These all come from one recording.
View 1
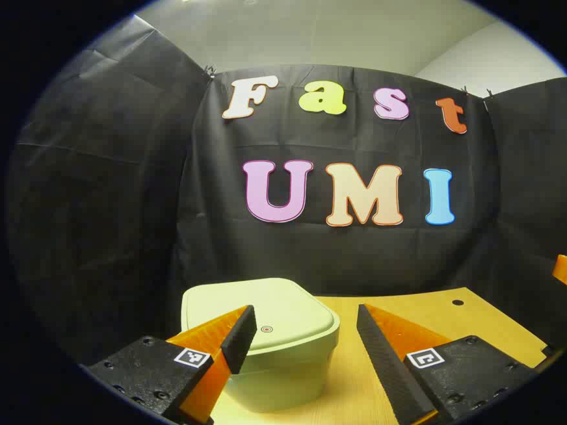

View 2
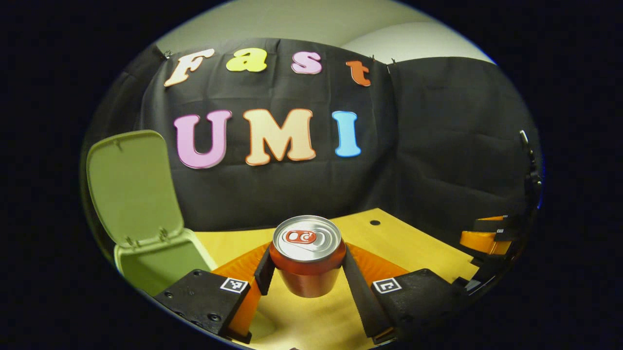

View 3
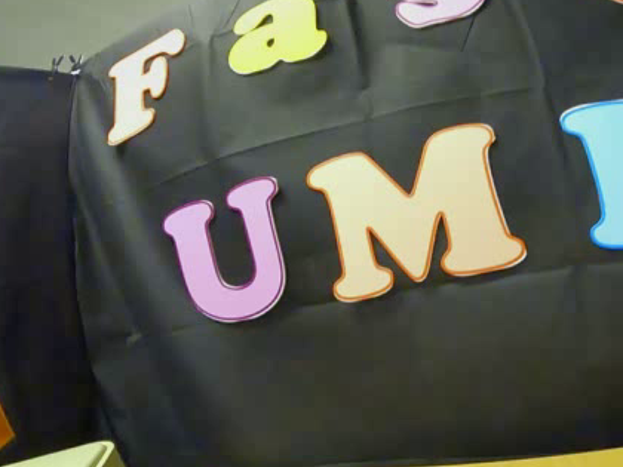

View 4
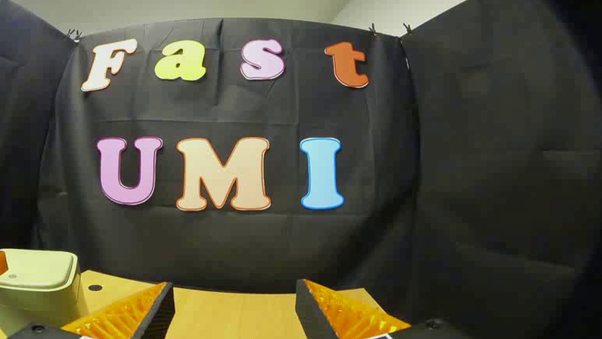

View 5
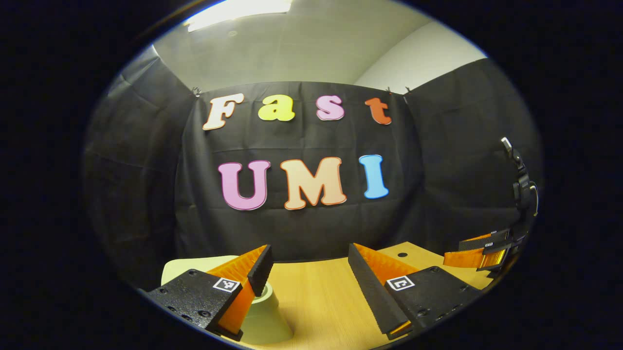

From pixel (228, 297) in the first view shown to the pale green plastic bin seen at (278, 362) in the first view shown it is thirteen centimetres.
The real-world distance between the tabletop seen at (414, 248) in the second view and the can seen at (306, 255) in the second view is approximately sixty-four centimetres.
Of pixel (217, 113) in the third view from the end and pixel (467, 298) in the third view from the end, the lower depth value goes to pixel (467, 298) in the third view from the end.
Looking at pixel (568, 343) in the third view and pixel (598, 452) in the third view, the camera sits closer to pixel (598, 452) in the third view.
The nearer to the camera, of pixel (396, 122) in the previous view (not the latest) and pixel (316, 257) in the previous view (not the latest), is pixel (316, 257) in the previous view (not the latest).
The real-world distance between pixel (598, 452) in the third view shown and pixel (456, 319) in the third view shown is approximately thirty-four centimetres.
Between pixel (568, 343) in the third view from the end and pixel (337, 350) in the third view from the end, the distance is forty-one centimetres.
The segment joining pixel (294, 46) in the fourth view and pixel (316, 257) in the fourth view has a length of one hundred four centimetres.
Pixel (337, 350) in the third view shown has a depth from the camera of eighty-seven centimetres.
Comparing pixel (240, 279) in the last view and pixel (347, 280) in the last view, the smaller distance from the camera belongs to pixel (240, 279) in the last view.
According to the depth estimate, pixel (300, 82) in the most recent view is ninety centimetres from the camera.
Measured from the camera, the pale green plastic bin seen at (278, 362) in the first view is seventeen centimetres away.
